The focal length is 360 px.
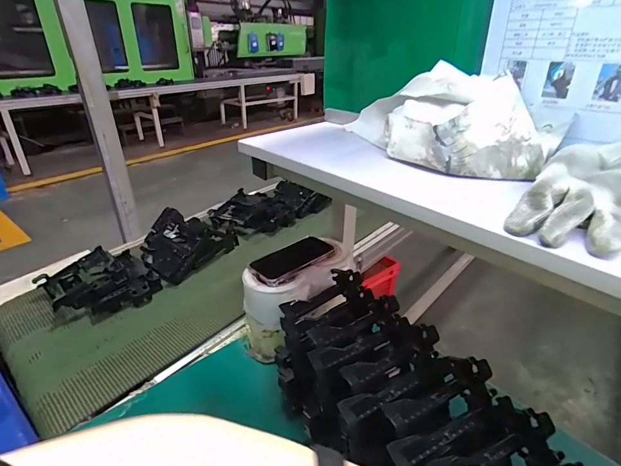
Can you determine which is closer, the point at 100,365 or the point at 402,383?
the point at 402,383

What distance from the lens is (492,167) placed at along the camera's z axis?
39.1 centimetres

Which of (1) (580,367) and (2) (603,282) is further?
(1) (580,367)

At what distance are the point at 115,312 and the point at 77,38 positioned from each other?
0.641 m

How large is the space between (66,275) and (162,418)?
0.751 m

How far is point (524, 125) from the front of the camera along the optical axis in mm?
389

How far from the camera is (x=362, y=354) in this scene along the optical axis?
52.5 centimetres

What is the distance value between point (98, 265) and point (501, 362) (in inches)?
76.86

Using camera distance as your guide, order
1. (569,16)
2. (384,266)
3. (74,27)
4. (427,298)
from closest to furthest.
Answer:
(569,16) → (74,27) → (384,266) → (427,298)

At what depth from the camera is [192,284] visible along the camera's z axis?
0.923 m

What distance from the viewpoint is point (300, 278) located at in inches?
25.66

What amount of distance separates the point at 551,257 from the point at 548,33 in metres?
0.270

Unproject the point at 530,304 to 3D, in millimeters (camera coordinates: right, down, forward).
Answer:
(1187, 383, 1949)

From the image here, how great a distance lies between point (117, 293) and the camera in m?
0.828

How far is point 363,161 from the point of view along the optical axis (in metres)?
0.564

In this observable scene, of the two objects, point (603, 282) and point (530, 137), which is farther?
point (530, 137)

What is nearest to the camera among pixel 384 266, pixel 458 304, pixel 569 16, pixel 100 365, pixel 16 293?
pixel 569 16

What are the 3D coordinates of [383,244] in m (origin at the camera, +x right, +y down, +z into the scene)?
(0.232, 0.036, 1.150)

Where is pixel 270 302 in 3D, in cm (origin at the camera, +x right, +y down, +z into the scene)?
(-7.0, 12.0, 62.8)

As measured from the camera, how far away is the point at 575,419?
1.548 meters

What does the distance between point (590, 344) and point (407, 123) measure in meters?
1.964

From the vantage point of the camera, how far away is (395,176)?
0.570 m

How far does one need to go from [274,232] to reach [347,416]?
77.7 centimetres
